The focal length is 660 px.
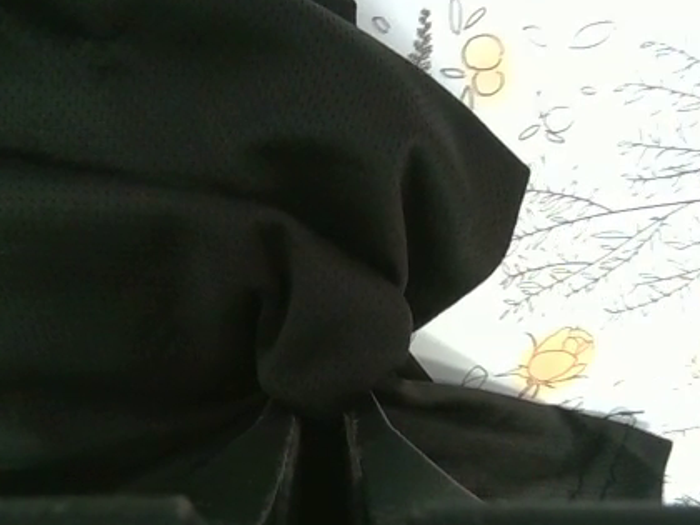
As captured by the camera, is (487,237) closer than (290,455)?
No

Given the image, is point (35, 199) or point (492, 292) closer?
point (35, 199)

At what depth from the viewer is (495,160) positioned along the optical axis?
151mm

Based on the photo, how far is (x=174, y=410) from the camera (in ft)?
0.483

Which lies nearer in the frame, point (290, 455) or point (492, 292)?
point (290, 455)

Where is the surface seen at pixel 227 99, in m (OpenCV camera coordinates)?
(-0.024, -0.032, 0.128)

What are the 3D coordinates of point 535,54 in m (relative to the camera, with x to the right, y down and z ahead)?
(0.041, -0.046, 0.149)

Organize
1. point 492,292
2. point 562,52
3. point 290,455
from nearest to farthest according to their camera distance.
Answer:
point 290,455, point 562,52, point 492,292

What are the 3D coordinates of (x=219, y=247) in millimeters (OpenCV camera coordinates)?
(-27, -3, 134)

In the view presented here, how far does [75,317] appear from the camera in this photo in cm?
13.6

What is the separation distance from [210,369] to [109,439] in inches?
1.14

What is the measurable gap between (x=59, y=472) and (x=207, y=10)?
0.107 meters

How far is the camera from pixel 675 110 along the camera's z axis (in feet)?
0.513

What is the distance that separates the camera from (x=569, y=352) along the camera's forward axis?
17.9 cm

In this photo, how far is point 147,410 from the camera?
0.480ft

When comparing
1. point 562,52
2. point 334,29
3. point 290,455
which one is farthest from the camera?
point 562,52

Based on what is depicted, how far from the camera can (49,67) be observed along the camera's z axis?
0.126 meters

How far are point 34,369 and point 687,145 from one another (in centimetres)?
15.9

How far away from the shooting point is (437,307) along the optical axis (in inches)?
6.30

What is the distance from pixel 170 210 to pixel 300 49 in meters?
0.040

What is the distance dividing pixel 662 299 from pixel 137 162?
0.448 feet

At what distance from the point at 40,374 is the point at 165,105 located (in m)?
0.064

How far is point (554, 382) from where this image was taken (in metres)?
0.183
